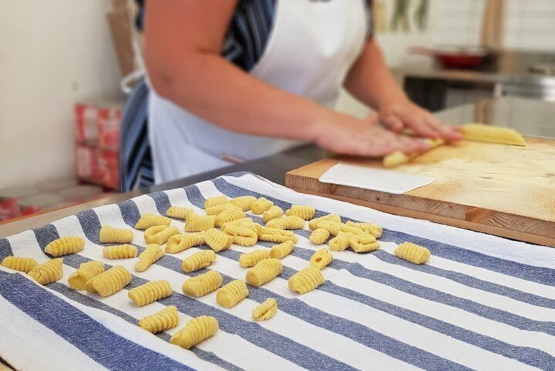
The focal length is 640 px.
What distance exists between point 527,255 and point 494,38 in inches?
107

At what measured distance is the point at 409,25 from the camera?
315cm

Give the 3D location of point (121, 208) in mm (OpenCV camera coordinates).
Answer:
(-181, 27, 740)

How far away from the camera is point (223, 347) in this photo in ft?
1.60

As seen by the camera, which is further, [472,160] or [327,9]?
[327,9]

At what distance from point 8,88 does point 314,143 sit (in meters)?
0.62

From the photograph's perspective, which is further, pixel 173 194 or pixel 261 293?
pixel 173 194

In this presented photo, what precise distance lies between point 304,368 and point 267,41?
872 millimetres

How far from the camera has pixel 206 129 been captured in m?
1.30

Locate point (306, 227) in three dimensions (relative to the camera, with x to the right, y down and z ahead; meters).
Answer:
(0.03, 0.05, 0.74)

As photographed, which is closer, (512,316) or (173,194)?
(512,316)

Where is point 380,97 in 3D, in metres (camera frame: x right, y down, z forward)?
(0.24, -0.20, 1.49)

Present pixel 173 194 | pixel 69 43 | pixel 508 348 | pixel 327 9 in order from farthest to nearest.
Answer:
pixel 69 43 → pixel 327 9 → pixel 173 194 → pixel 508 348

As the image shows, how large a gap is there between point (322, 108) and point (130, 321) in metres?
0.65

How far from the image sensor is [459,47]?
302 centimetres

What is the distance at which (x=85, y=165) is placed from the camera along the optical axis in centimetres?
177

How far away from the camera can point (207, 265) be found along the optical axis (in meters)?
0.63

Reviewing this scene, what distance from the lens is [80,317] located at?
490 millimetres

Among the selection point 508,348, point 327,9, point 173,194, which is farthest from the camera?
point 327,9

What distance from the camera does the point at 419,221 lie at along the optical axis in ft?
2.36

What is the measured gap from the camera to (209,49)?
3.61 ft

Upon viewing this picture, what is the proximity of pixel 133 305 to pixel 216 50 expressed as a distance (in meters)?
0.66

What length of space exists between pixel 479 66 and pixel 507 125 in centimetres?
165
